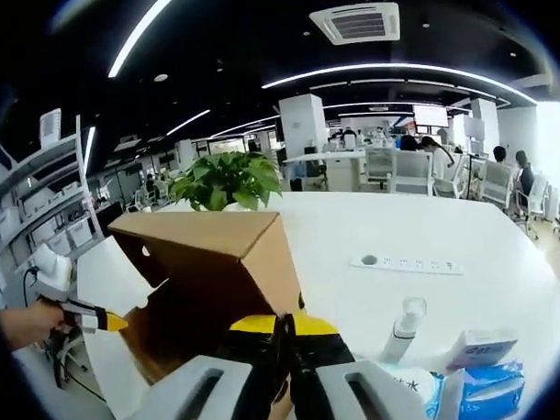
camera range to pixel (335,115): 586 cm.
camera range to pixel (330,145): 469 cm.
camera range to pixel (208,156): 53 cm.
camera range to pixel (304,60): 303 cm.
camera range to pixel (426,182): 161 cm.
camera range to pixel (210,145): 584 cm.
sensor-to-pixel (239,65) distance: 296 cm.
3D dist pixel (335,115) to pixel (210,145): 427 cm.
